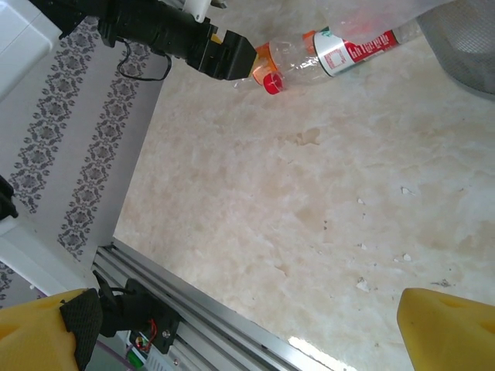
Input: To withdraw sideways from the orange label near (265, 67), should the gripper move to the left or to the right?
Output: Left.
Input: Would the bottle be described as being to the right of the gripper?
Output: Yep.
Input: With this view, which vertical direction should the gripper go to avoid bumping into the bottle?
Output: Down.
